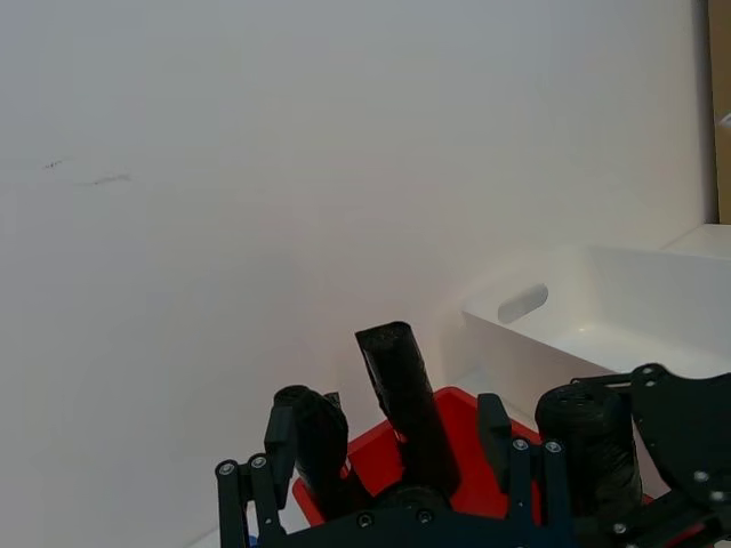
- Is point x=167, y=50 at a shallower depth than the big white plastic tub at x=516, y=344?
- Yes
- From the camera, how far is point x=62, y=425, in metres?
- 0.373 m
- From this vantage point, how far off is point x=150, y=352, in metres?
- 0.400 m
- Identify whichever of point x=320, y=409 and point x=529, y=93 lies farther from the camera.
- Point x=529, y=93
- Does point x=452, y=182 or point x=191, y=113 sit farther from the camera?
- Point x=452, y=182
